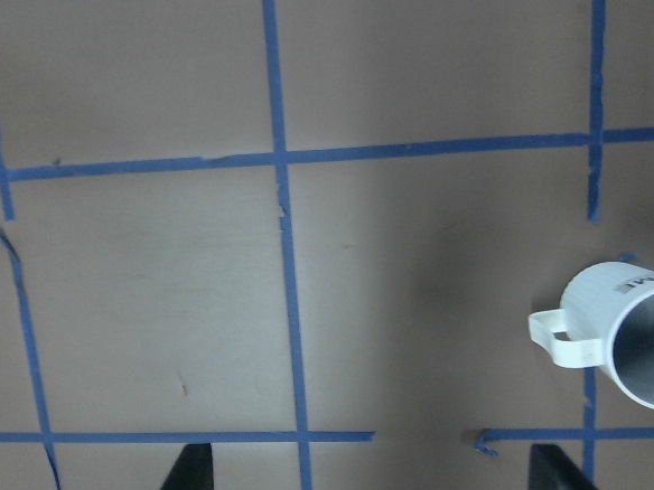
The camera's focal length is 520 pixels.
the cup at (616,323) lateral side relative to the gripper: right
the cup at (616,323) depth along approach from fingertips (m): 0.16
